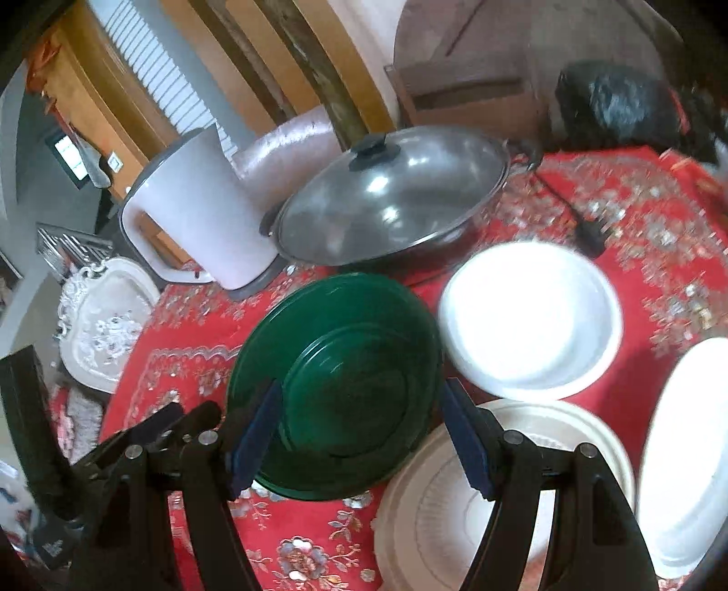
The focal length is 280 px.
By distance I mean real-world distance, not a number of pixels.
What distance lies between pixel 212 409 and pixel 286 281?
0.240m

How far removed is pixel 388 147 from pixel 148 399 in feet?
1.776

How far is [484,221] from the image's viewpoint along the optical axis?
0.226 metres

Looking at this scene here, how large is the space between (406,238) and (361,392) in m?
0.174

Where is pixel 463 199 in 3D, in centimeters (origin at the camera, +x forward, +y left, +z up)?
(25.5, -10.4, 11.1)

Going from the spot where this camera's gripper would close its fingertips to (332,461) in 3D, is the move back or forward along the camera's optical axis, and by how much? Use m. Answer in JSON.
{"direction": "forward", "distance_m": 0.065}

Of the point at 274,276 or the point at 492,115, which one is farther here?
the point at 492,115

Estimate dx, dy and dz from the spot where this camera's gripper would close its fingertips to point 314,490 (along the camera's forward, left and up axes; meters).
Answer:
(0.006, 0.027, -0.067)

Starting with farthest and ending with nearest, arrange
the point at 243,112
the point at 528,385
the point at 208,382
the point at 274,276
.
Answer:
the point at 243,112 > the point at 274,276 > the point at 208,382 > the point at 528,385

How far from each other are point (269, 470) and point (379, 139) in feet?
0.997

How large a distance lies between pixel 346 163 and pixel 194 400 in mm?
379

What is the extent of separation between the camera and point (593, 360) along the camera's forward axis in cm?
12.9

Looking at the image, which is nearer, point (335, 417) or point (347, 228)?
point (335, 417)

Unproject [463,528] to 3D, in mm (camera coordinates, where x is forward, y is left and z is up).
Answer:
(133, -68, -144)

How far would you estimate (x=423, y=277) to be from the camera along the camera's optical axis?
0.855ft

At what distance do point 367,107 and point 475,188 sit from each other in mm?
622

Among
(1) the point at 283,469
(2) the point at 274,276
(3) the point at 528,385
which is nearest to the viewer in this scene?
(3) the point at 528,385

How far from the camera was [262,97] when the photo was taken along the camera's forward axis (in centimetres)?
65.3

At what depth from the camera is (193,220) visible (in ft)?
0.995

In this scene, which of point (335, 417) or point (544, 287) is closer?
point (544, 287)

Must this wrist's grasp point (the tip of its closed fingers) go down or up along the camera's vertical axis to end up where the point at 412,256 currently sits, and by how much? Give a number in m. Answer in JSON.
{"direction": "up", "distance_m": 0.078}

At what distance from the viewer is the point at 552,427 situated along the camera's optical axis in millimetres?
117

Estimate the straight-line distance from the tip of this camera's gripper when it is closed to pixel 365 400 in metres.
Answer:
0.102

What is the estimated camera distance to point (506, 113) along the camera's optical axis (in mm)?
510

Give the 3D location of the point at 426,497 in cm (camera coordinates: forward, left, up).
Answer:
(13.4, -3.8, -11.0)

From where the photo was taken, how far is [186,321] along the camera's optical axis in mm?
460

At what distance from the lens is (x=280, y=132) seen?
2.359 feet
